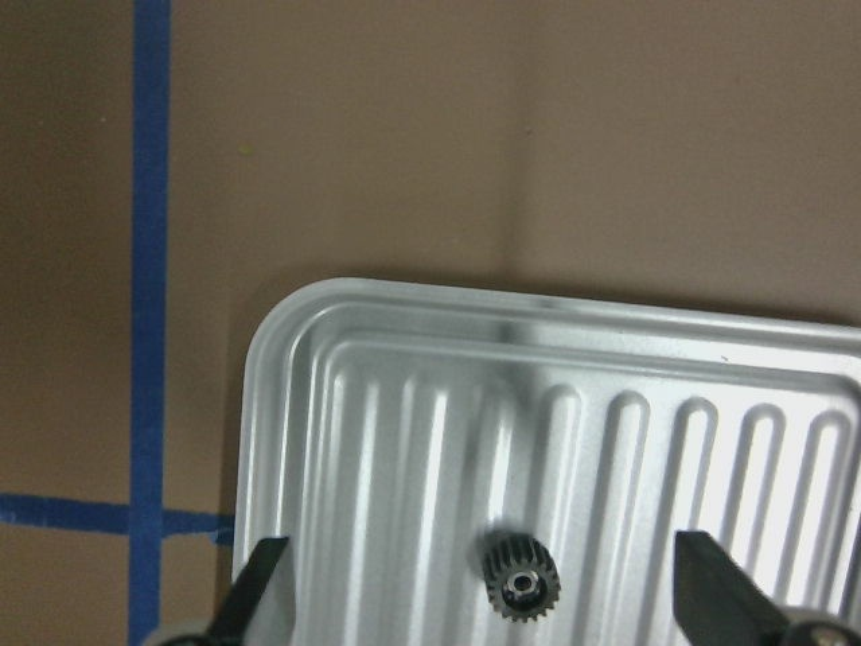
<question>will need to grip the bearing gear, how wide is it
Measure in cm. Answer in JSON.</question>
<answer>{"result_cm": 2.1}</answer>
